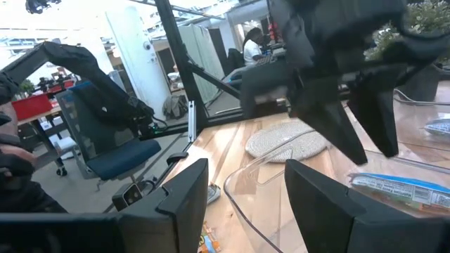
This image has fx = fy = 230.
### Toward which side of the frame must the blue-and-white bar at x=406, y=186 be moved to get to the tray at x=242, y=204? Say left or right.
left

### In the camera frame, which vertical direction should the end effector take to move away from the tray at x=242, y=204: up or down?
up

